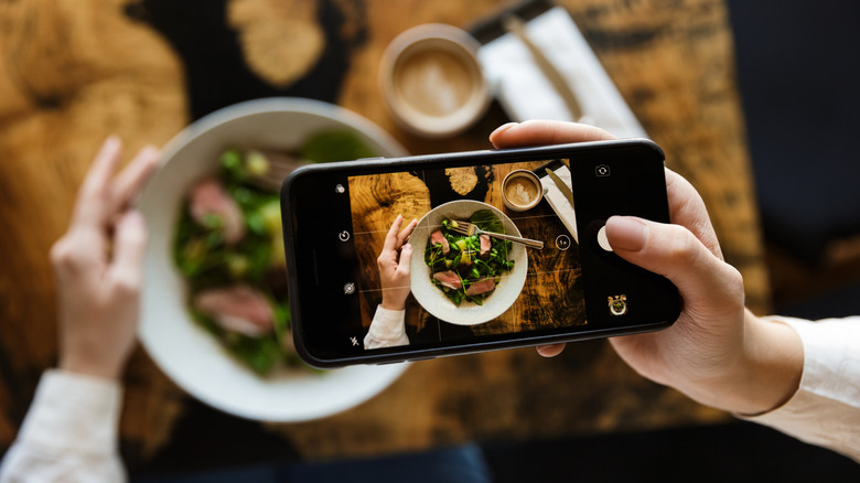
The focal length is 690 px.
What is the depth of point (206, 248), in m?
0.35
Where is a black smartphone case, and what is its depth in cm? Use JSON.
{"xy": [588, 222], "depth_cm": 25.2}
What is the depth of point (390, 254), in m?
0.25
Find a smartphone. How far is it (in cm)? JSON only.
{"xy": [476, 261], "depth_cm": 25.0}
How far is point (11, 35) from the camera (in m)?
0.35
